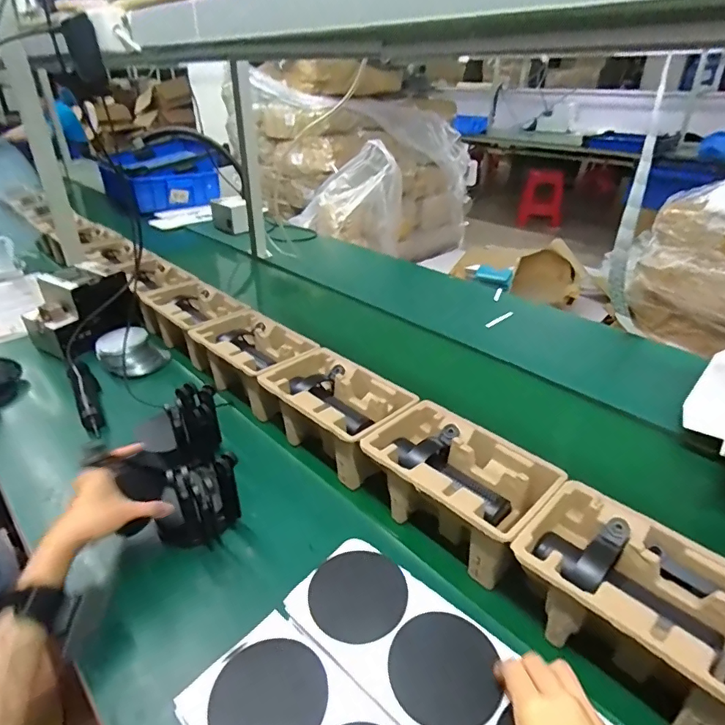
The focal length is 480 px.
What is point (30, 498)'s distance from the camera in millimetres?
907

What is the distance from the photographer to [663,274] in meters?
1.866

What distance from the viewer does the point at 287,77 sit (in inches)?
95.38

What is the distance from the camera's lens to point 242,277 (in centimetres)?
201.4

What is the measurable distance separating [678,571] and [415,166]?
2414mm

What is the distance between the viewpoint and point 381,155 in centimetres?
177.2

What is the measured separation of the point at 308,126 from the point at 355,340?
1312 mm

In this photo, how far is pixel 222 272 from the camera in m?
2.016

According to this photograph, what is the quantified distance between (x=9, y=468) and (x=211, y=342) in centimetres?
44.6

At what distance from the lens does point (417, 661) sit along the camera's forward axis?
0.419 meters

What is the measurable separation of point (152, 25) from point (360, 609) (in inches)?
29.31

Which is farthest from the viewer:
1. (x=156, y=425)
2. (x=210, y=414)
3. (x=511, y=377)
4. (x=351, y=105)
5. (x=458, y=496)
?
(x=351, y=105)

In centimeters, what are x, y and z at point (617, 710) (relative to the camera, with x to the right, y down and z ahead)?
(25.2, 34.3, 47.6)

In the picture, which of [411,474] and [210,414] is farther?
[210,414]

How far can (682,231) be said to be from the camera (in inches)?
69.85

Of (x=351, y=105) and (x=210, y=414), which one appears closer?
(x=210, y=414)

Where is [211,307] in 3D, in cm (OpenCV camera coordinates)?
(-33.2, -12.0, 106.1)

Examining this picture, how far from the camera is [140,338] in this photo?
0.972 metres

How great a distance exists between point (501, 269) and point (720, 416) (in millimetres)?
1541

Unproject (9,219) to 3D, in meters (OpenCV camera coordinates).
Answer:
(-1.164, -0.472, 1.592)

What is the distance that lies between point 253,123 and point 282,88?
0.931ft

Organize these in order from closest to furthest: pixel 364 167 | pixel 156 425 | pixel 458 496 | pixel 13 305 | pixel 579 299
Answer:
pixel 458 496
pixel 156 425
pixel 13 305
pixel 364 167
pixel 579 299

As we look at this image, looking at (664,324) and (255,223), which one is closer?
(255,223)
